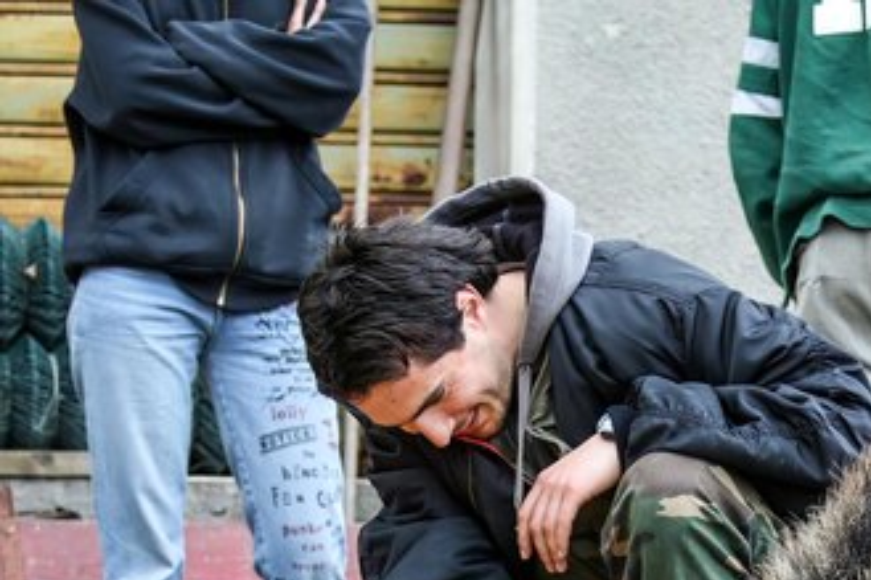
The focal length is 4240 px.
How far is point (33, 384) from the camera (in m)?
11.058
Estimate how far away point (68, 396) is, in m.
11.134
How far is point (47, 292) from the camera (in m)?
11.146
